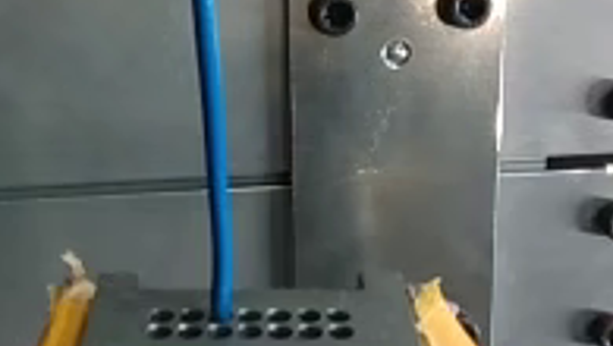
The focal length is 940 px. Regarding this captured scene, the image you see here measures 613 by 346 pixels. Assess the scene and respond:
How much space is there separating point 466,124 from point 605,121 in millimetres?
37

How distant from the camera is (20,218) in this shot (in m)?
0.221

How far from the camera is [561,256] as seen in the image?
0.807 ft

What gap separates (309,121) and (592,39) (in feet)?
0.232

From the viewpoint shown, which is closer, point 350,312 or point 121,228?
point 350,312

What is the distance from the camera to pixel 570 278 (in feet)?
0.814

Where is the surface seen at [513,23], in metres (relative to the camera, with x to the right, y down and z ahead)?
(0.049, -0.035, 0.229)

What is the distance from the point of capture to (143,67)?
217mm

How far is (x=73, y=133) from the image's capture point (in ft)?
0.717

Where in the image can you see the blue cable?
(209, 67)

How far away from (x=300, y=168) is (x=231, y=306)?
108mm

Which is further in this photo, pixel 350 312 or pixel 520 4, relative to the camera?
pixel 520 4

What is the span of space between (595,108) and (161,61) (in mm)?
106

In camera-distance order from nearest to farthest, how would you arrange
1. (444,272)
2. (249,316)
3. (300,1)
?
(249,316)
(300,1)
(444,272)

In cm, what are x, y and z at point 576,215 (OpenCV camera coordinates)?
(6.7, 1.1, 24.4)

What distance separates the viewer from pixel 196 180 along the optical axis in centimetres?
22.6

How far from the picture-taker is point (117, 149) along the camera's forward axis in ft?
0.725

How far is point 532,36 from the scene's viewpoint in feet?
0.755
